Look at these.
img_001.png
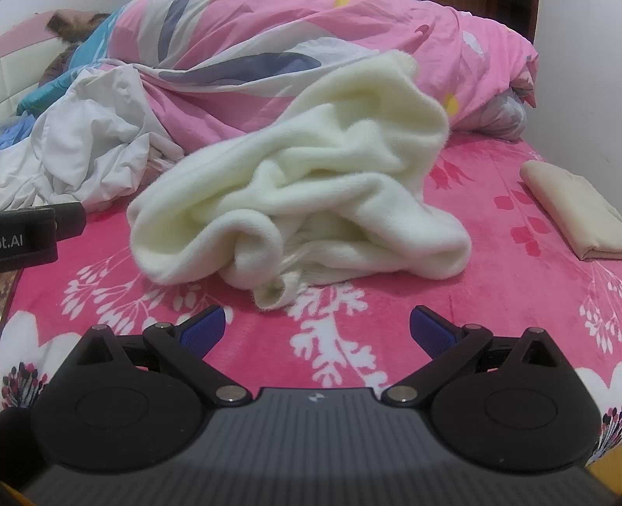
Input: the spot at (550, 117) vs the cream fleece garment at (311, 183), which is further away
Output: the spot at (550, 117)
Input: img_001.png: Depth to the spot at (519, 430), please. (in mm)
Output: 38 mm
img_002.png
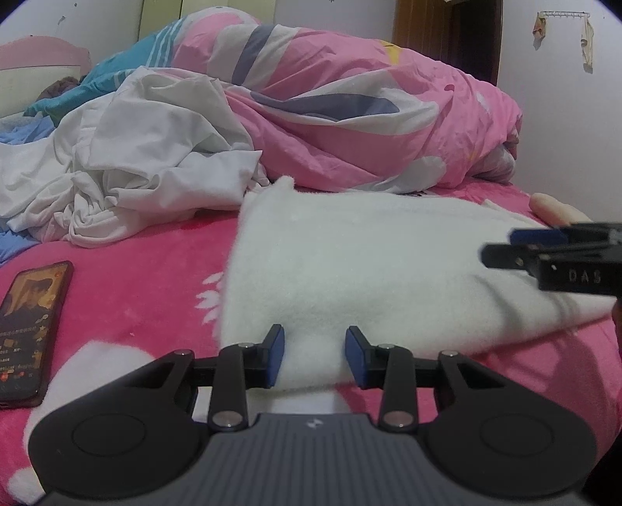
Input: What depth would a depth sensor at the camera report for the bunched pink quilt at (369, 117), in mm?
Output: 418 mm
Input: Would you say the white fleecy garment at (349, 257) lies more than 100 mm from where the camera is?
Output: yep
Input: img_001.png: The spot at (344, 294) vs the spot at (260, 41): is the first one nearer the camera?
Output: yep
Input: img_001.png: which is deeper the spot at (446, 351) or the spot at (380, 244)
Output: the spot at (380, 244)
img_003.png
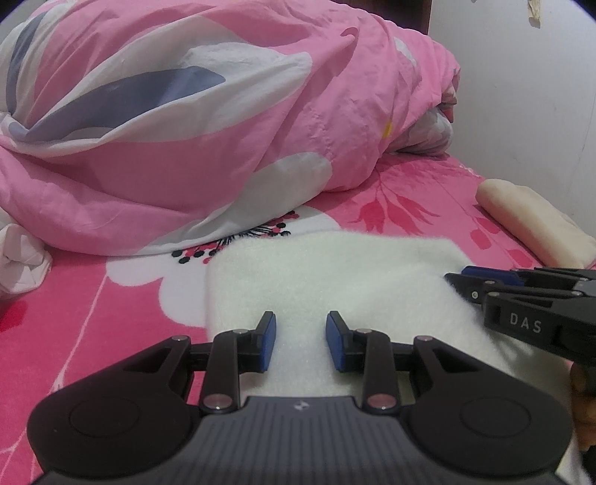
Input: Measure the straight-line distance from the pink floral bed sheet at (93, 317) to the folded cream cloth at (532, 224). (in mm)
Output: 573 mm
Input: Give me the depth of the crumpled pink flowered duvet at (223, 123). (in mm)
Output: 214 mm
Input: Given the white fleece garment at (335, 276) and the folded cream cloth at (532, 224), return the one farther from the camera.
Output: the folded cream cloth
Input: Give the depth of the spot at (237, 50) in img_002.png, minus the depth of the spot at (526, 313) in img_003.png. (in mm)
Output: 288 mm
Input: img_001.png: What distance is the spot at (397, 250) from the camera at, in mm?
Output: 240 mm
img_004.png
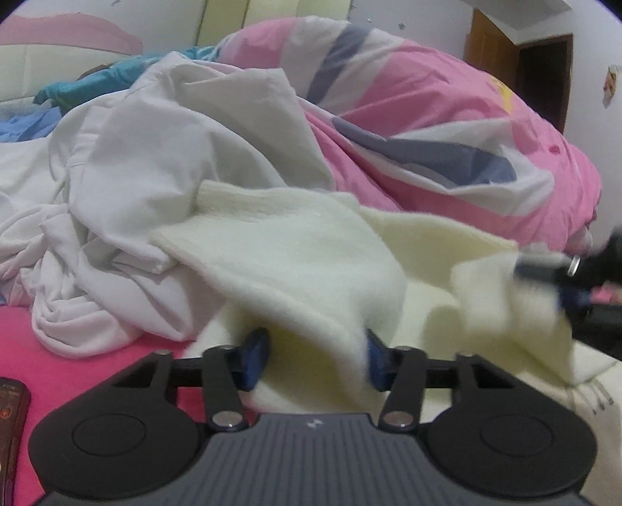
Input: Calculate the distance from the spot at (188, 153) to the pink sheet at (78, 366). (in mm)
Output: 171 mm
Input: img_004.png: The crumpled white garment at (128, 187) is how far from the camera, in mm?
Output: 173 mm
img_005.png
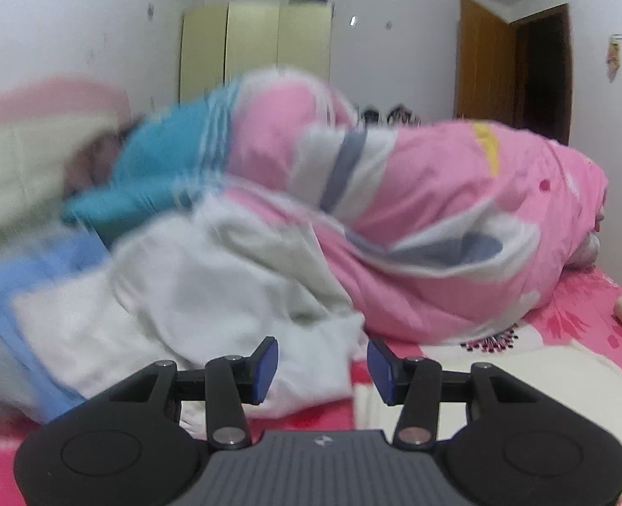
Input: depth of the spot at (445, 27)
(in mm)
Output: 1958 mm
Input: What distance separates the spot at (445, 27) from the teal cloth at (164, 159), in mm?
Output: 2577 mm
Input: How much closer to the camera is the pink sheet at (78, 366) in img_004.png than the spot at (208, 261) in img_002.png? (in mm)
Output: 117 mm
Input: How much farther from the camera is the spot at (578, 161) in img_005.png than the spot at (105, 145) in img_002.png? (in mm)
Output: 404 mm
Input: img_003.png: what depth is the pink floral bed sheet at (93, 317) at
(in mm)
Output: 182 mm
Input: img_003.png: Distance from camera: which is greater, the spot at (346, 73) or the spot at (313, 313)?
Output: the spot at (346, 73)
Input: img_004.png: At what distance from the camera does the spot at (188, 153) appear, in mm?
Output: 196 mm
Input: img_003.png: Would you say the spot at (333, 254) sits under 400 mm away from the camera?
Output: yep
